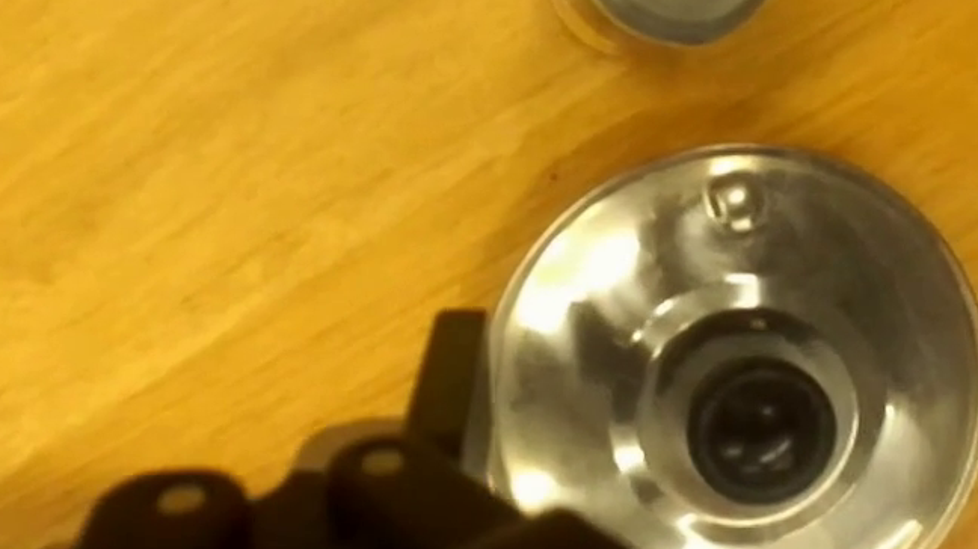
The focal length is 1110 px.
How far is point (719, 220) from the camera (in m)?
0.196
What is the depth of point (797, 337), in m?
0.191
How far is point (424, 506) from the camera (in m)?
0.107
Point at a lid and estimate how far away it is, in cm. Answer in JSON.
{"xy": [746, 382], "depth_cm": 18.4}
